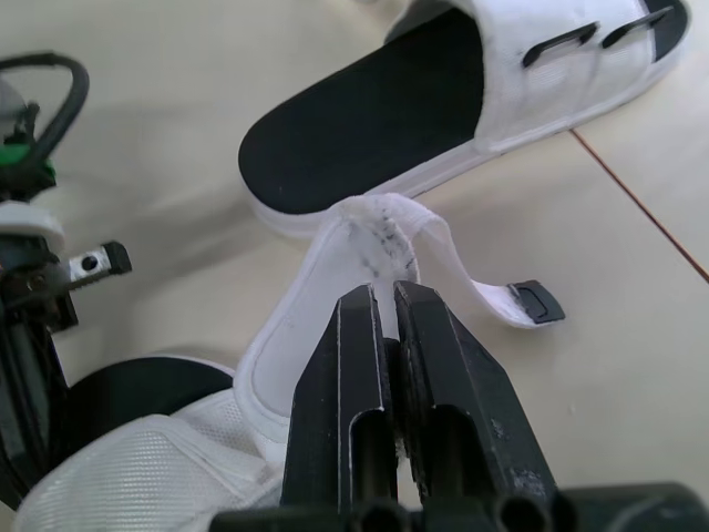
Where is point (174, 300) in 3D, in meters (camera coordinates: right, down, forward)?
(-0.091, 0.016, 0.217)

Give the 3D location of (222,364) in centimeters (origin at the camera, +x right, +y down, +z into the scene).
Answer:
(-6.1, 4.4, 19.9)

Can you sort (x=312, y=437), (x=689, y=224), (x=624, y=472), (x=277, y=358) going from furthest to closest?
(x=689, y=224) > (x=624, y=472) > (x=277, y=358) > (x=312, y=437)

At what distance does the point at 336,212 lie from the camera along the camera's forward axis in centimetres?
13.4

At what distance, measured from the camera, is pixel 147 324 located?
213mm

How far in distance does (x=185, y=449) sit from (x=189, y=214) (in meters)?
0.136

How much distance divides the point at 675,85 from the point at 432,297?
25.1 centimetres

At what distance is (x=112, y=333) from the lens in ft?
0.698

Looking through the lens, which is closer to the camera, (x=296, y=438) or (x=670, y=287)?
(x=296, y=438)

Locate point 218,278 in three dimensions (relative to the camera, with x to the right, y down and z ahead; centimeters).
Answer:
(-6.9, 0.5, 22.0)

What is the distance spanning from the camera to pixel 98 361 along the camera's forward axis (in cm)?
20.6

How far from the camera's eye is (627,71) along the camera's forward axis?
0.212m

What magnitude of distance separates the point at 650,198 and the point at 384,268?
0.555ft

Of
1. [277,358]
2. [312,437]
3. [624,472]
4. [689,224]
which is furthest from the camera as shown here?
[689,224]

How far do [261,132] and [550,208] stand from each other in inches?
6.08

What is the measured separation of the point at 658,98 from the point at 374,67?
0.158m

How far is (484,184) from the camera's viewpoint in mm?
219

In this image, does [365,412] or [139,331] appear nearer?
[365,412]

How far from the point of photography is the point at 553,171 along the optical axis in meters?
0.220

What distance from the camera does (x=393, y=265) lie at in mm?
120

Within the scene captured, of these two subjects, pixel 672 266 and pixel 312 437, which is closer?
pixel 312 437

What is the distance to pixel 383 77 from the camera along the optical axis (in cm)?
23.6

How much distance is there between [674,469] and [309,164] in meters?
0.201
